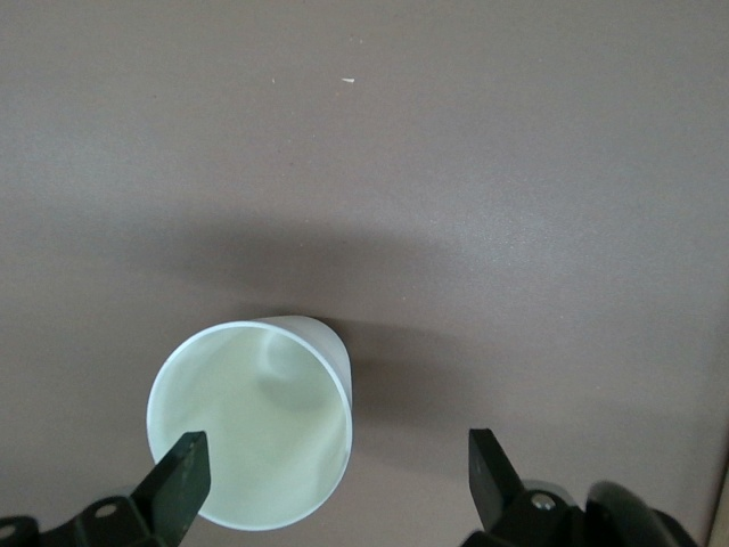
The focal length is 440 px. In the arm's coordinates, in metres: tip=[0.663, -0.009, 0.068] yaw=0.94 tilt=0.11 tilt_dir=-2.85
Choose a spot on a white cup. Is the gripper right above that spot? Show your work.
White cup: at (264, 384)
Going straight down, the gripper lands at: (339, 433)
Error right in the image ≈ -0.049 m
Error up in the image ≈ -0.002 m
Image right, in the arm's axes = (cos(yaw), sin(yaw)) = (cos(0.94), sin(0.94)) = (0.590, 0.808)
Image up, in the arm's axes = (-sin(yaw), cos(yaw)) = (-0.808, 0.590)
Move = error right × image right + error up × image up = -0.049 × (0.590, 0.808) + (-0.002) × (-0.808, 0.590) = (-0.027, -0.041) m
New position = tip + move = (0.663, -0.009) + (-0.027, -0.041) = (0.636, -0.050) m
Distance to move = √((-0.027)² + (-0.041)²) = 0.049 m
Lined up (within 0.02 m)? 0.049 ≥ 0.02, so no
